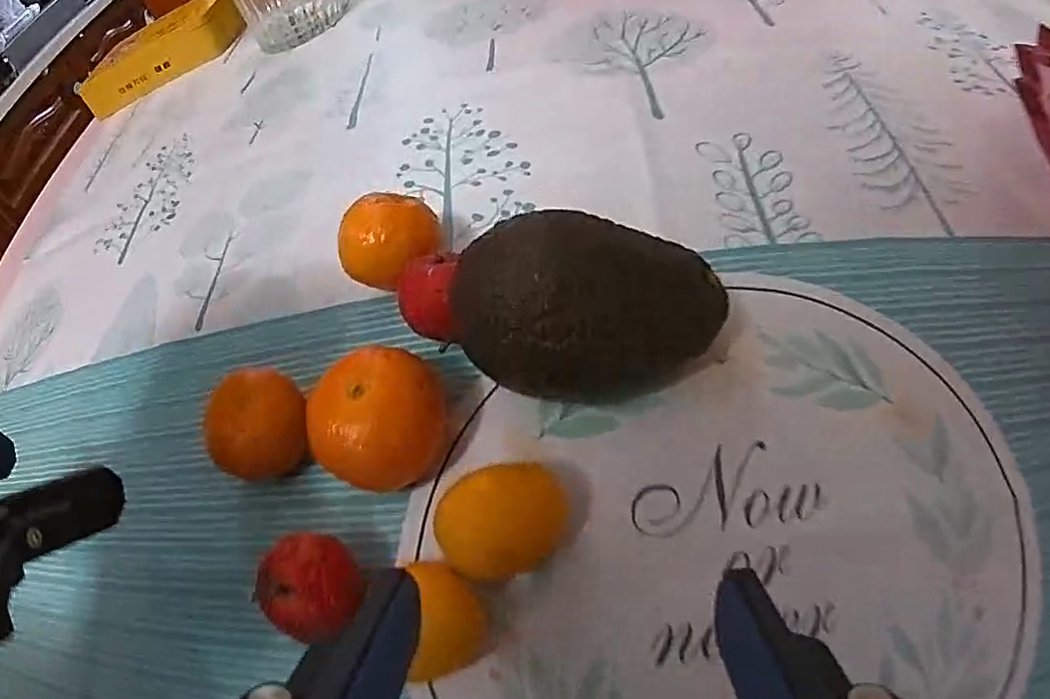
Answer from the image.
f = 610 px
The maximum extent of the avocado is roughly 8 cm.
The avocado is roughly 5 cm across.
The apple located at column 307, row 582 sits 16 cm from the camera.
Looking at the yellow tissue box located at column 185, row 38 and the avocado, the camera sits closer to the avocado.
